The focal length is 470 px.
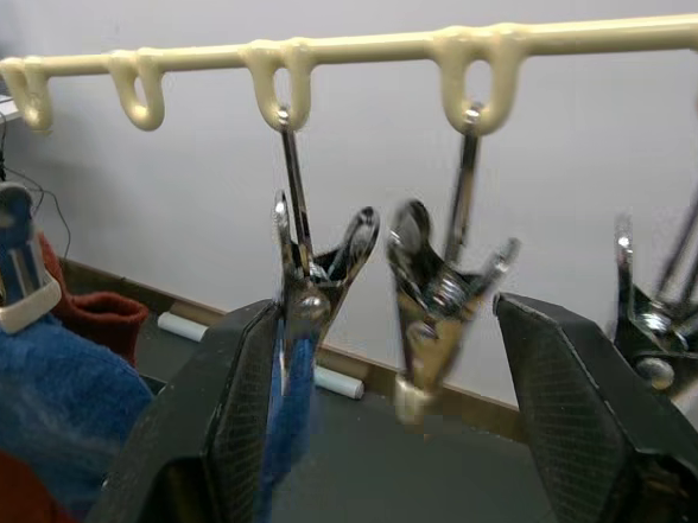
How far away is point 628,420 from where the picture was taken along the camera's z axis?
0.205ft

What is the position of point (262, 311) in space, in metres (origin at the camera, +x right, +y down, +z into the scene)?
(-0.018, 0.010, 0.096)

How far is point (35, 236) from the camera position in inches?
6.72

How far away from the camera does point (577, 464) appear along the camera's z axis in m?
0.070

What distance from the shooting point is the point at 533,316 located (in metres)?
0.089

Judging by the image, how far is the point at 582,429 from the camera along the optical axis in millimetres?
69

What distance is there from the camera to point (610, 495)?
63mm

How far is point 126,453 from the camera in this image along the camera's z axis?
0.206 ft

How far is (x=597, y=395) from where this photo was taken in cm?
6.6

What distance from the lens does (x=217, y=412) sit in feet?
0.213
